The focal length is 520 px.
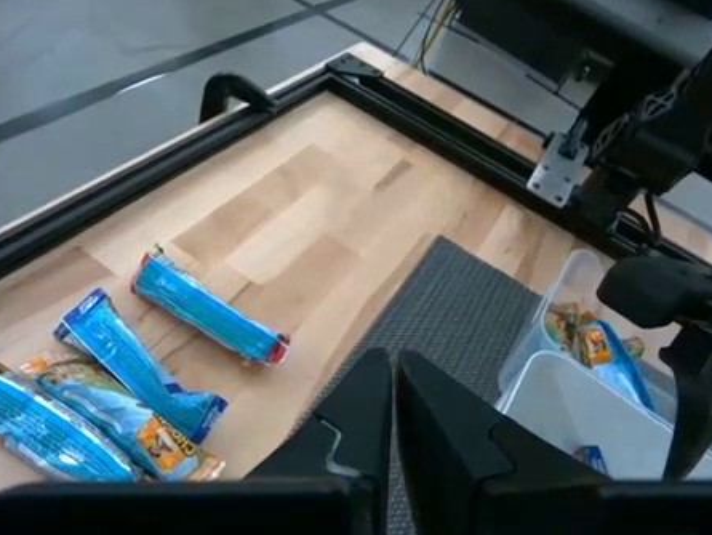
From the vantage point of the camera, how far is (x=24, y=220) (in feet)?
1.243

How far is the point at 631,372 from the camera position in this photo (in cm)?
42.7

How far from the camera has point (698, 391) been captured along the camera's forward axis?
0.246 metres

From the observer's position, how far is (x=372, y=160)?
0.595 meters

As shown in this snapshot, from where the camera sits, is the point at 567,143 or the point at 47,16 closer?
the point at 567,143

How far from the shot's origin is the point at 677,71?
767mm

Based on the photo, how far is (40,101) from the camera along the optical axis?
5.724 ft

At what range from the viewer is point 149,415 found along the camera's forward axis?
0.294 meters

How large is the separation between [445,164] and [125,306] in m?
0.412

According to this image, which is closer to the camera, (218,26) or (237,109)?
(237,109)

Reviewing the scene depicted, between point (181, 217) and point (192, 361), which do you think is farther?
point (181, 217)

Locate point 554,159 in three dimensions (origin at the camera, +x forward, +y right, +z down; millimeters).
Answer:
(685, 259, -141)

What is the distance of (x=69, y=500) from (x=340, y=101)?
665 millimetres

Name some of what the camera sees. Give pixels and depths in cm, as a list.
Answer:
- black frame rail (357, 76): 68.3 cm

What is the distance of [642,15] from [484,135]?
1.302 ft

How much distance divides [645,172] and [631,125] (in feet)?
0.168

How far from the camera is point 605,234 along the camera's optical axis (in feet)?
2.005

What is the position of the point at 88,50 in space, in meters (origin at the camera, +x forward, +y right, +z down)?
(2.018, -1.052, -0.851)
